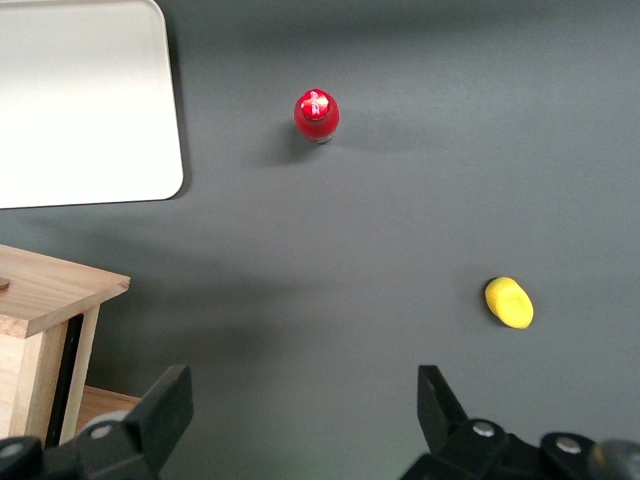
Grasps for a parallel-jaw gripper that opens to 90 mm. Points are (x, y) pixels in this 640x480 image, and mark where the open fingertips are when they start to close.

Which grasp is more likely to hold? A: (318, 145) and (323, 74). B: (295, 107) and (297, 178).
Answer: A

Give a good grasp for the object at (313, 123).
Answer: [[288, 113], [342, 113]]

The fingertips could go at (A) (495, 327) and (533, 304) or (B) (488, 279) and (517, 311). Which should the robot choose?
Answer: A

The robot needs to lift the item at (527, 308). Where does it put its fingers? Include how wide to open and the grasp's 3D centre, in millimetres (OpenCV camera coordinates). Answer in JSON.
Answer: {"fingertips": [[484, 314], [524, 288]], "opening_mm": 72, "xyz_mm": [276, 94, 588]}

